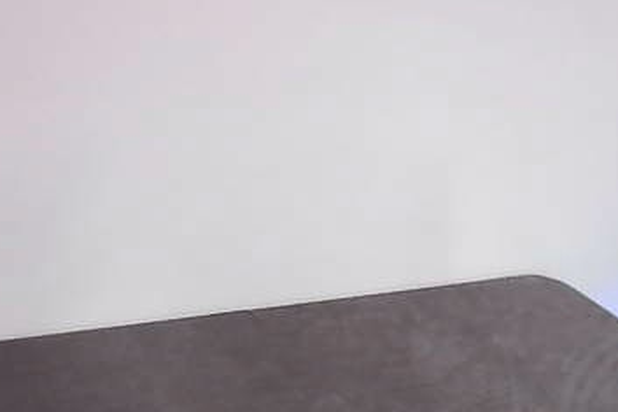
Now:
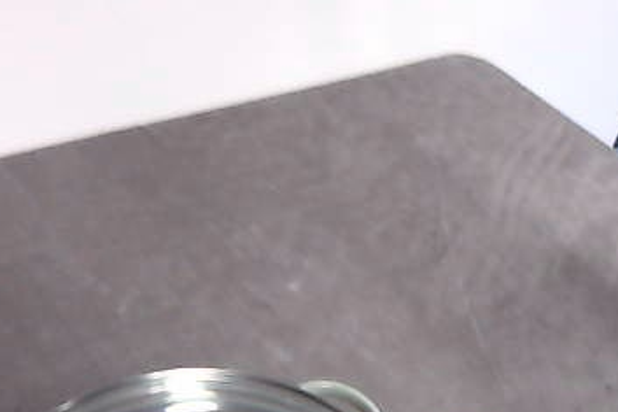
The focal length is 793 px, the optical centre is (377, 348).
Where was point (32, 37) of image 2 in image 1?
[168, 227]
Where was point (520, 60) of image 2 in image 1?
[594, 285]
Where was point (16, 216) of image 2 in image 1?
[130, 371]
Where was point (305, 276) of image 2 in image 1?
out of view
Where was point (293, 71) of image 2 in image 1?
[384, 275]
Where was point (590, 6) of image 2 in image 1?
out of view
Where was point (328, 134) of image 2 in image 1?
[411, 328]
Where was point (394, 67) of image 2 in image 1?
[475, 280]
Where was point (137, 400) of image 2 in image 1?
out of view
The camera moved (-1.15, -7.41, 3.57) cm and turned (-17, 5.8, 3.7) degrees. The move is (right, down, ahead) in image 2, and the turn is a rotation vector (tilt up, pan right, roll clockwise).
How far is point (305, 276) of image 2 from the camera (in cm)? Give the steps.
In image 1: out of view, so can't triangulate
Depth by eye ≈ 76.7 cm
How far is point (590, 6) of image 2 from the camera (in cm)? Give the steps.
In image 1: out of view, so can't triangulate
Depth by eye ≈ 138.0 cm
